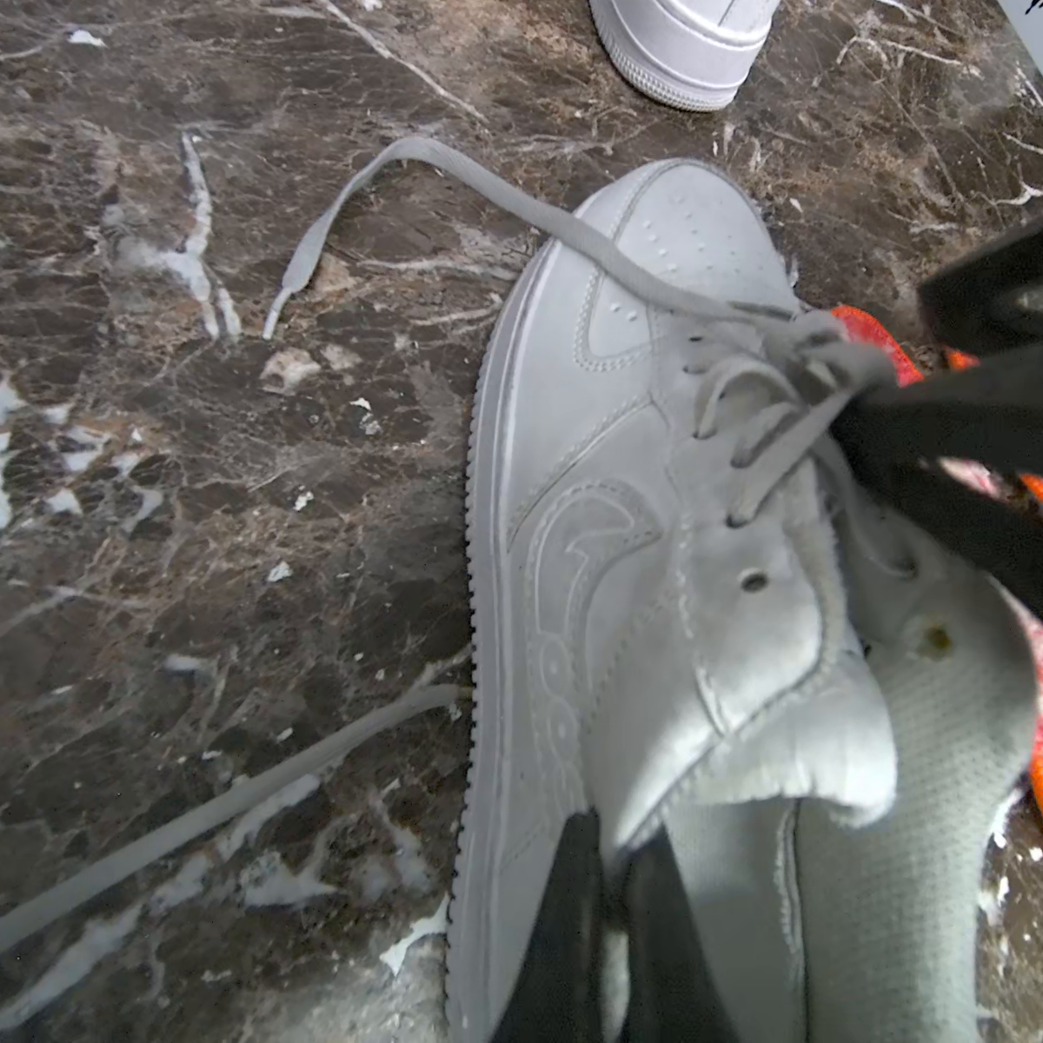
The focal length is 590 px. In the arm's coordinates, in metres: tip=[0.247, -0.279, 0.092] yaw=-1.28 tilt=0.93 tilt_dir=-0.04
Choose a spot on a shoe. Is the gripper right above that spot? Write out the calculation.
Shoe: pixel (681, 49)
Where the gripper would land: (549, 823)
Error right in the picture ≈ 0.056 m
Error up in the picture ≈ 0.282 m
Picture right, in the arm's axes = (cos(yaw), sin(yaw)) = (cos(-1.28), sin(-1.28)) = (0.287, -0.958)
Picture up, in the arm's axes = (-sin(yaw), cos(yaw)) = (0.958, 0.287)
Move = error right * picture right + error up * picture up = 0.056 * (0.287, -0.958) + 0.282 * (0.958, 0.287) = (0.286, 0.027) m
Goal = tip + move = (0.247, -0.279) + (0.286, 0.027) = (0.533, -0.252) m
Length of the move = sqrt(0.286^2 + 0.027^2) = 0.287 m
Lined up (within 0.02 m)? 0.287 >= 0.02, so no
